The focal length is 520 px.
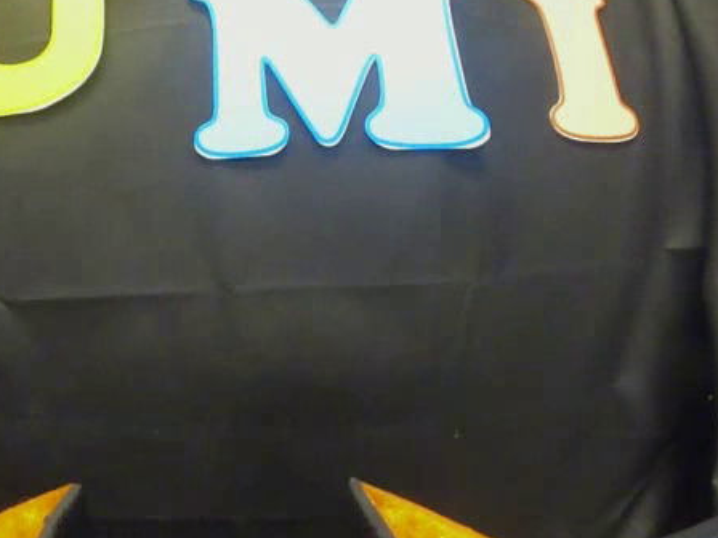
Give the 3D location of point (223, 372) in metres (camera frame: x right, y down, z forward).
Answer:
(-0.167, 0.150, 0.633)

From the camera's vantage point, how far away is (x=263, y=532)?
0.685 m

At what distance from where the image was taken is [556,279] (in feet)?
2.284

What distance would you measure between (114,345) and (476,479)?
57.8 centimetres

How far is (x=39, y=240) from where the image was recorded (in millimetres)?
562

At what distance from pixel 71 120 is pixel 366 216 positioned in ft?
1.274

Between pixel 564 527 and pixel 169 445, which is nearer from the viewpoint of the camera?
pixel 169 445

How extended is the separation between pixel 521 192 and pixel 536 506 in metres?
0.585

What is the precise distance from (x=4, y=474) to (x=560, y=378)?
0.841m

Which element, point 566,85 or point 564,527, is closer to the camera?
point 566,85

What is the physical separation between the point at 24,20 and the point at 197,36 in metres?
0.241

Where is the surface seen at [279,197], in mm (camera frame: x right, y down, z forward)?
(-91, -97, 611)

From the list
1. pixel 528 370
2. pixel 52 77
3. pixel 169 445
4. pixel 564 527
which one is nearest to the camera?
pixel 52 77

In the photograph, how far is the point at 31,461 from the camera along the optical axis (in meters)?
0.591

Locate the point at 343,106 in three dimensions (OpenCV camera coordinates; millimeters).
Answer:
(-10, -222, 602)

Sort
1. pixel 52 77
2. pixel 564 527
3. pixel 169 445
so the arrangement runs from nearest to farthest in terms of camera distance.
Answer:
pixel 52 77 → pixel 169 445 → pixel 564 527

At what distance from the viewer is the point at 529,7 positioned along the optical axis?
630 mm

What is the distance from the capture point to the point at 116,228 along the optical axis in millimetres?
584

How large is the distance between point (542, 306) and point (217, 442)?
1.609 feet

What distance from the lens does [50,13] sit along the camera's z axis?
520mm

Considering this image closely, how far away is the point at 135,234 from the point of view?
589 mm

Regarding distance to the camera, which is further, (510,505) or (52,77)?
(510,505)

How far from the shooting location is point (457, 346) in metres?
0.682
